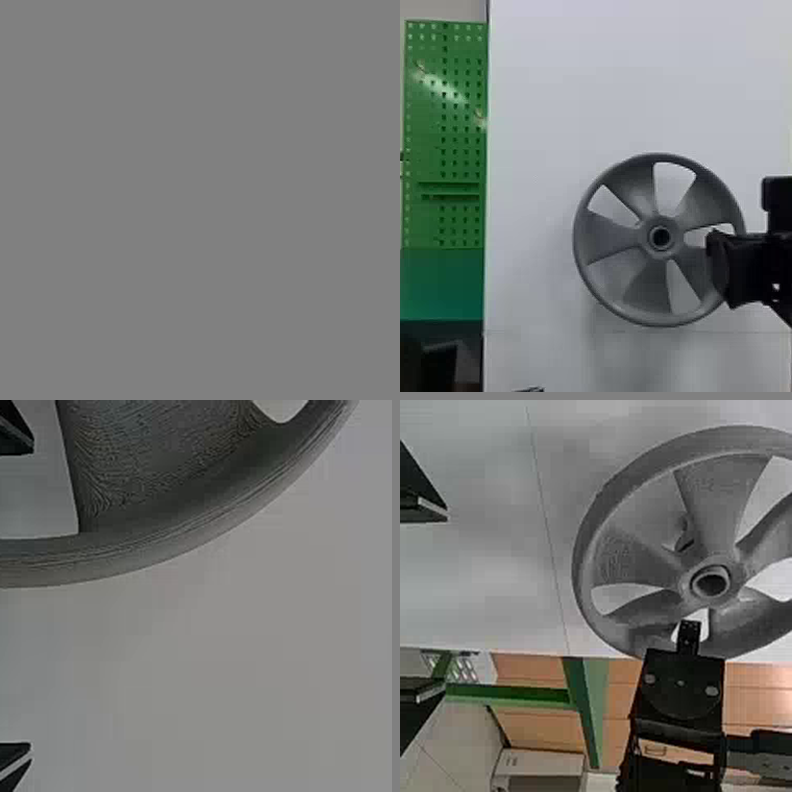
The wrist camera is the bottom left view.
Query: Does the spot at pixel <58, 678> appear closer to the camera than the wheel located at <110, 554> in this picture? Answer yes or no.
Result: no
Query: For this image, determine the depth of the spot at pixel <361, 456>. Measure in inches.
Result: roughly 8.7 inches
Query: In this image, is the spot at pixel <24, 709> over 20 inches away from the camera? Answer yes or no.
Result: no
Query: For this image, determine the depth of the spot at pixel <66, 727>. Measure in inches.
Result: roughly 8.9 inches
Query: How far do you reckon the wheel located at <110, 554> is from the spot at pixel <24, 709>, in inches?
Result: roughly 6.3 inches
